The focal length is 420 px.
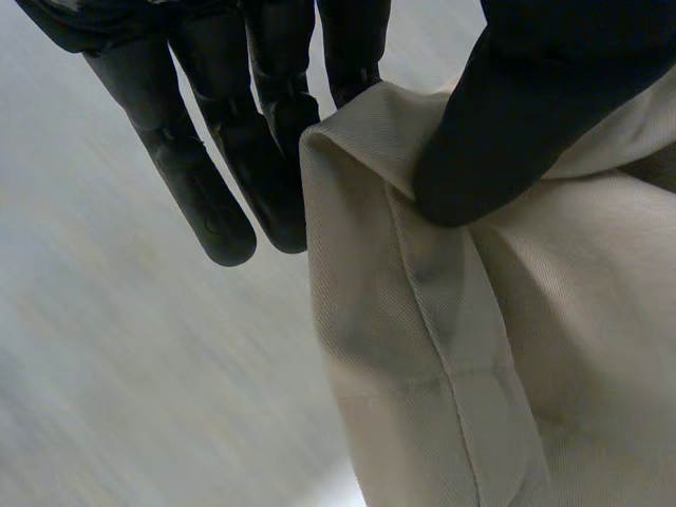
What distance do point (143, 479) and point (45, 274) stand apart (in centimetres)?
27.9

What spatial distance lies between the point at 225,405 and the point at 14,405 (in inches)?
9.58

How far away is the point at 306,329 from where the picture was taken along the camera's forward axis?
557mm

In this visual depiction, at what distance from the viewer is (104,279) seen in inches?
20.34

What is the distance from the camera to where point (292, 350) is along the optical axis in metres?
0.552

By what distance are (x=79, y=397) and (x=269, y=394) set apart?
229 millimetres

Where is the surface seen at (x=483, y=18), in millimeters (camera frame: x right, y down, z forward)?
(229, -378, 651)

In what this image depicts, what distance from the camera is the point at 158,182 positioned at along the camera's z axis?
1.763 feet

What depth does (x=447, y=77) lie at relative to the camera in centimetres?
63.1

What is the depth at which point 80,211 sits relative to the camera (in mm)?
517

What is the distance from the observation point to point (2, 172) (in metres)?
0.504

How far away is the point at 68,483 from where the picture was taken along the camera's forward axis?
490mm

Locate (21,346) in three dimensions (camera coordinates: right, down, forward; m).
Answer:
(-0.381, 0.108, 0.493)

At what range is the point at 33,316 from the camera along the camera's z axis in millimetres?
499

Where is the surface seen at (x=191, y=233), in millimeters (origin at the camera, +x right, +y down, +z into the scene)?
(-192, -30, 541)

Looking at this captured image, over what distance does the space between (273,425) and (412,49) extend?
0.576 meters

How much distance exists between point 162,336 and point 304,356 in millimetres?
184

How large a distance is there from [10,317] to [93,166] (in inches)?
8.18
